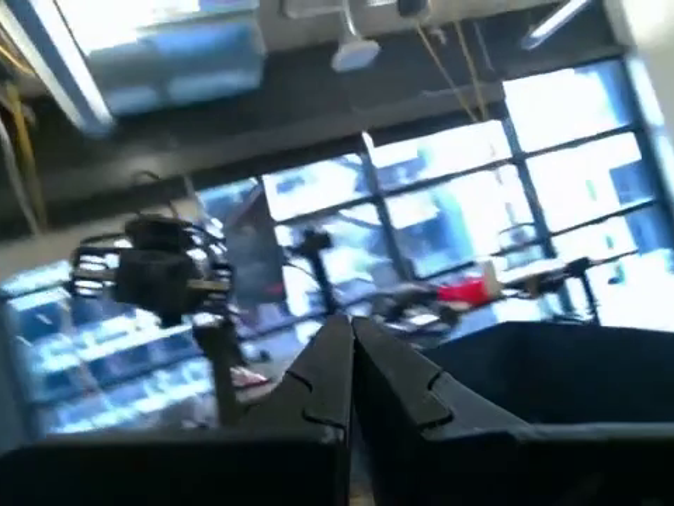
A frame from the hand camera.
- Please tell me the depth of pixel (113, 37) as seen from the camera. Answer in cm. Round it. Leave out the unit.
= 268
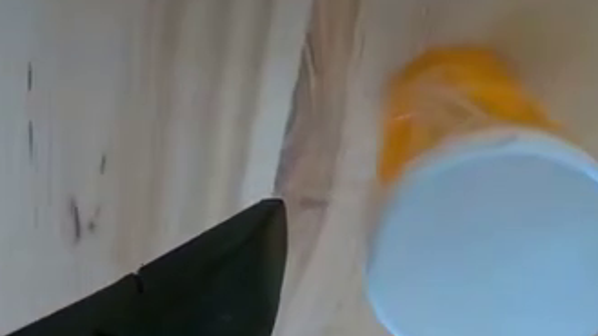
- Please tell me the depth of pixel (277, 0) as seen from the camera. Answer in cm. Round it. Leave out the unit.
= 14
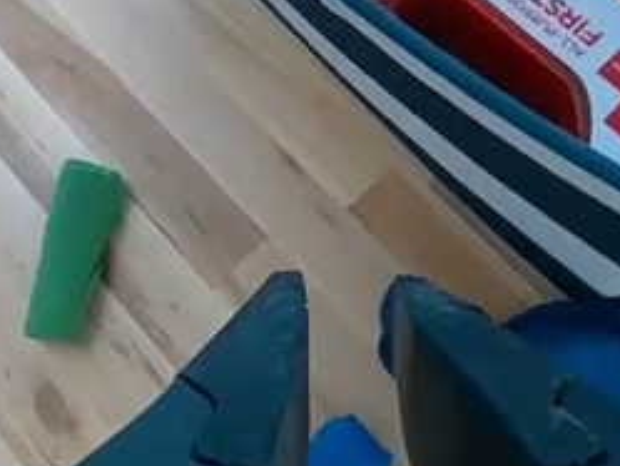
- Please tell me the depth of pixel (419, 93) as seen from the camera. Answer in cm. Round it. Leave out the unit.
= 28
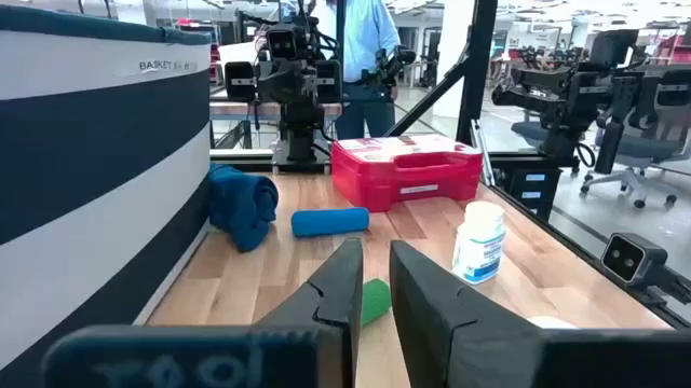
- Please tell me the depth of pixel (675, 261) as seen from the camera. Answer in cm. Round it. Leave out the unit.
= 249
